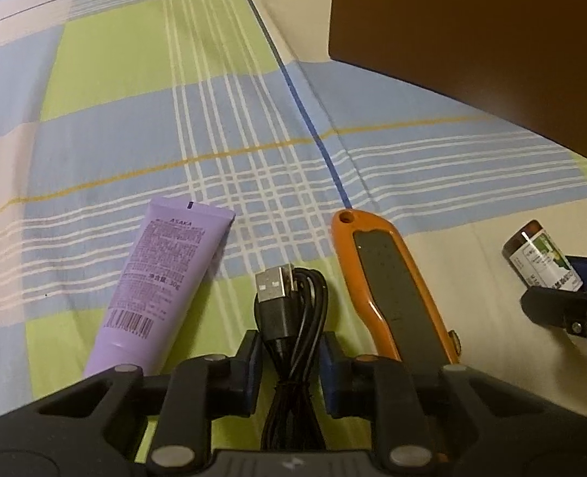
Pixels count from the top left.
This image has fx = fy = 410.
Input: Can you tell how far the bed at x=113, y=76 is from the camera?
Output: Depth: 25.8cm.
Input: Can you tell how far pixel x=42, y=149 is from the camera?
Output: Depth: 22.2cm.
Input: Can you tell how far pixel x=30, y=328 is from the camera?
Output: Depth: 16.6cm.
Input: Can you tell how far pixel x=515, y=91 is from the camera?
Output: Depth: 22.3cm.
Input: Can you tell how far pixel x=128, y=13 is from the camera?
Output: Depth: 30.5cm.
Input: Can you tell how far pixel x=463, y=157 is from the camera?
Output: Depth: 22.7cm.
